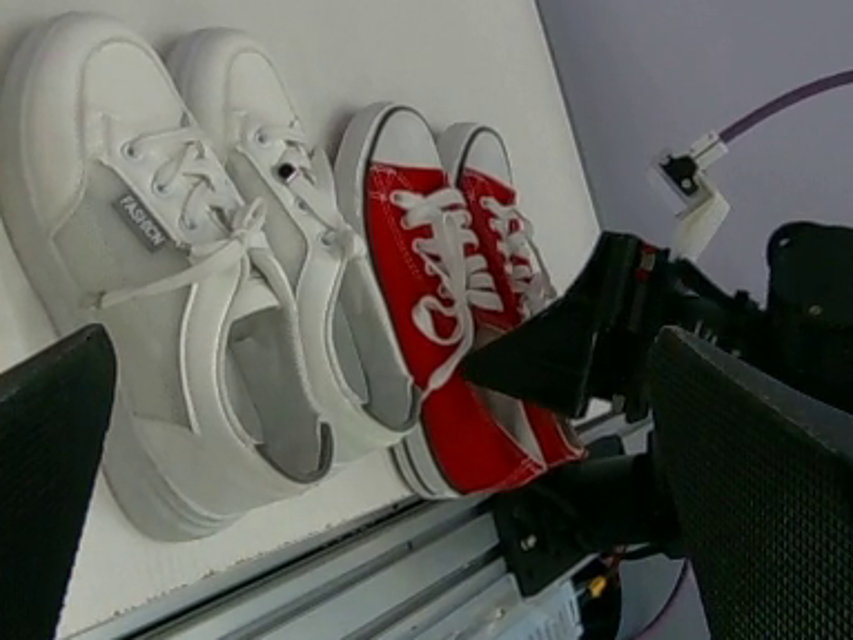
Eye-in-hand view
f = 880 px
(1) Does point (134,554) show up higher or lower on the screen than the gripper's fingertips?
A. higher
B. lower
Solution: B
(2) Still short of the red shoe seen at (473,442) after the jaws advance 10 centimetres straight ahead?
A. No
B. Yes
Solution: B
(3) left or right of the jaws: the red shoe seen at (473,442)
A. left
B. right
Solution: B
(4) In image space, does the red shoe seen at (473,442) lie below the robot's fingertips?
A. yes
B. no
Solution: A
